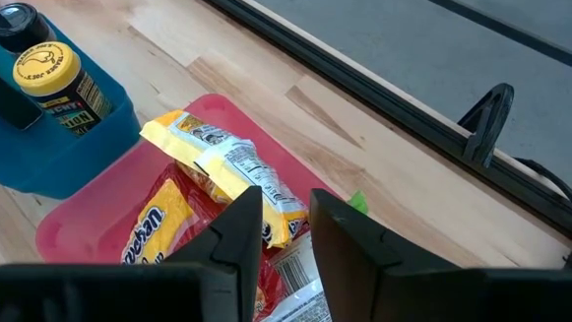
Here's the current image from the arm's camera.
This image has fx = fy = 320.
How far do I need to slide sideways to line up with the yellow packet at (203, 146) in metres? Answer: 0.05 metres left
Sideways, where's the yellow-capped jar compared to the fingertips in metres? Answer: 0.17 metres left
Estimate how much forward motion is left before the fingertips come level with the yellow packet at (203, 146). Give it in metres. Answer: 0.09 metres
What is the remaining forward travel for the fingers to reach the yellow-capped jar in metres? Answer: 0.15 metres
